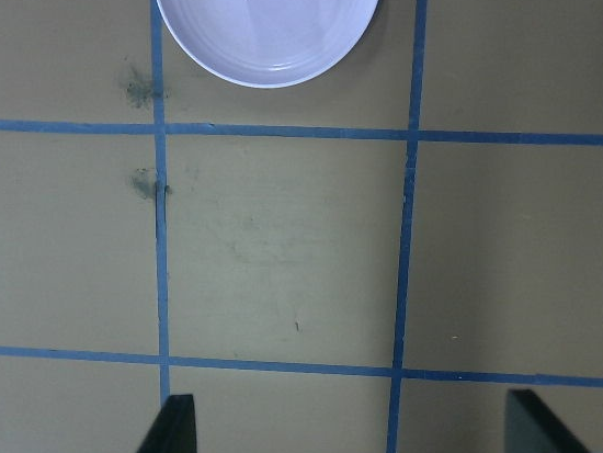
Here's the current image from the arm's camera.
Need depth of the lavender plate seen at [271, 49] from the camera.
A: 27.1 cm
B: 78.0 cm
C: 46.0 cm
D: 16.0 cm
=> C
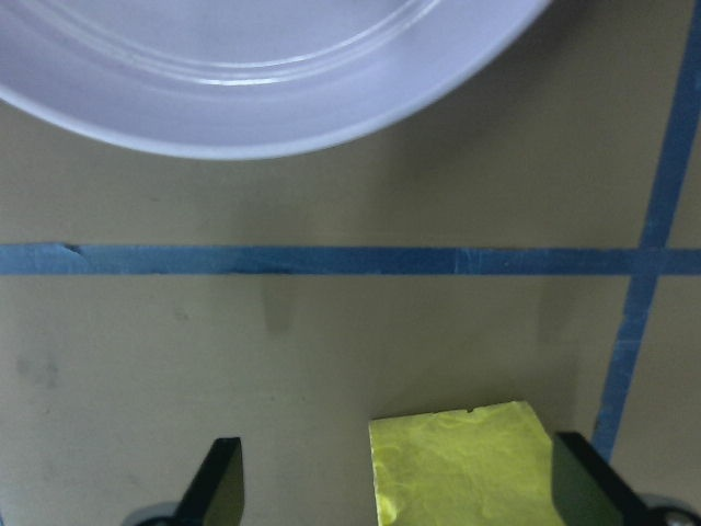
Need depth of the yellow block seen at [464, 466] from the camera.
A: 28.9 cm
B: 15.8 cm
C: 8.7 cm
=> B
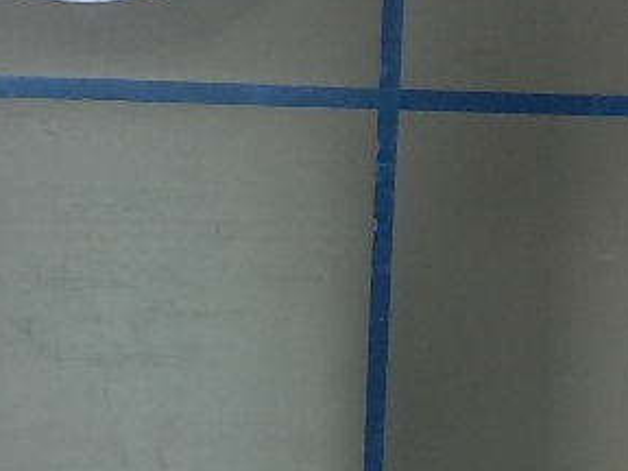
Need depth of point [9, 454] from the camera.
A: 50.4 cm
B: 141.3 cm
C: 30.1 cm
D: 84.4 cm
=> A
